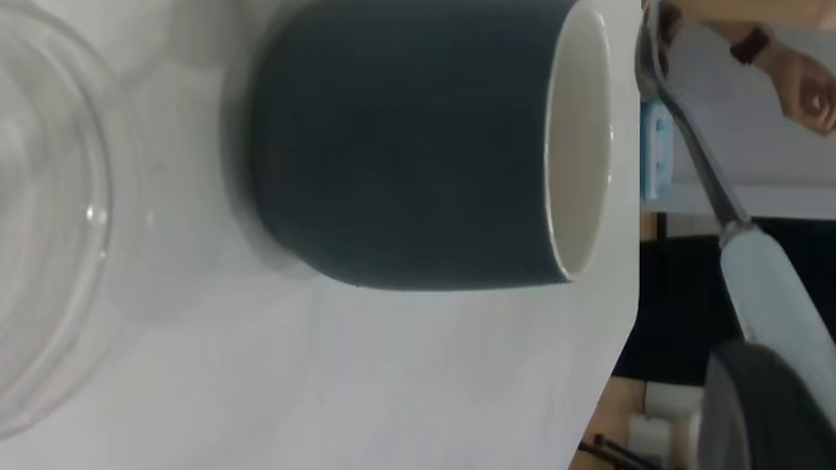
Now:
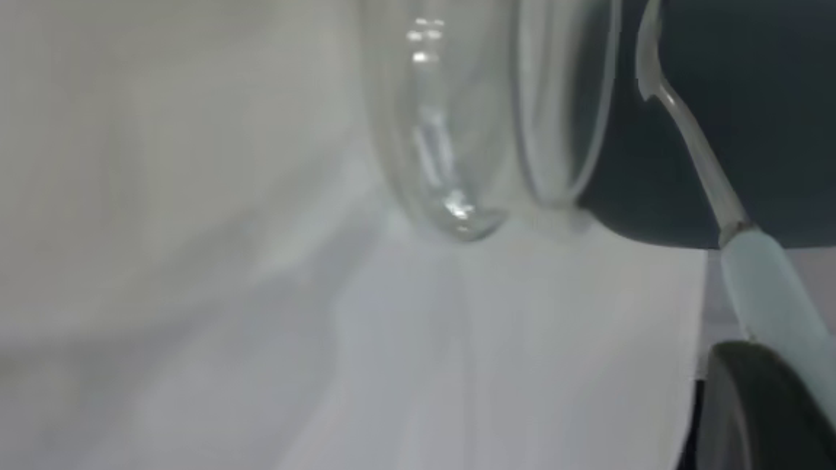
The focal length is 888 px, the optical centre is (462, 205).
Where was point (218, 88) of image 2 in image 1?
out of view
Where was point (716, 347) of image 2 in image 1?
on the gripper
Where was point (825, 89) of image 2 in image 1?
[478, 147]
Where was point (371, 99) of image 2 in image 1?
out of view
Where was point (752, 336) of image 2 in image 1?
on the gripper
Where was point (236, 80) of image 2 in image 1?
out of view
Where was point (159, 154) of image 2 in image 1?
out of view
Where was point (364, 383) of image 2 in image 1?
out of view
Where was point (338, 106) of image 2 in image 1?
out of view
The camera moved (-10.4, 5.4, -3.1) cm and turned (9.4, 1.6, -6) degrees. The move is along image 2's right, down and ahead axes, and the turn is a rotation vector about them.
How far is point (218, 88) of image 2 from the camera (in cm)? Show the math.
In image 1: out of view, so can't triangulate
Depth by eye ≈ 12.2 cm
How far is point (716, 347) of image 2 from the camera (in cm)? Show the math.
In image 1: it moves with the camera, so can't triangulate
Depth by eye ≈ 12.4 cm
